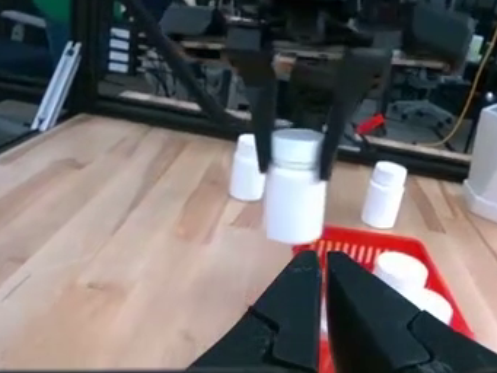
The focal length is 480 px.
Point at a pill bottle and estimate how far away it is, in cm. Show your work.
Location: (247, 184)
Opposite edges: (247, 134), (247, 200)
Span in the image = 200 - 134 = 66 px
True span ≈ 7.6 cm
Depth = focal length * true span / span in the image = 480 * 7.6 / 66 = 55.3 cm
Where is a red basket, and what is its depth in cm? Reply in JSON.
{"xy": [363, 244], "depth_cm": 40.2}
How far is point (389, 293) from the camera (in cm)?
8.2
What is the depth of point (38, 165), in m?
0.54
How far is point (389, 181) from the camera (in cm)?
53.2
